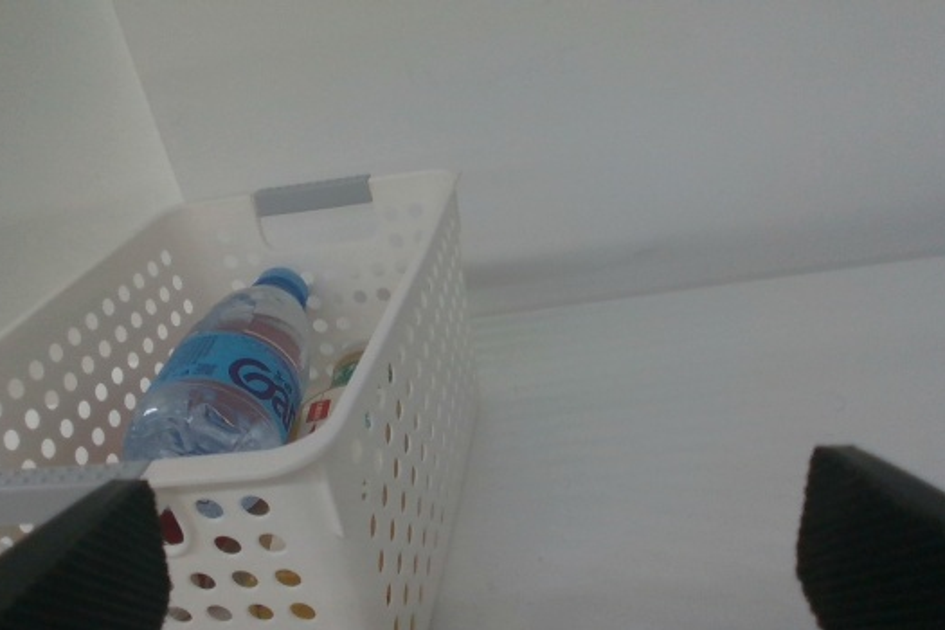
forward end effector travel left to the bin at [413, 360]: 18.7cm.
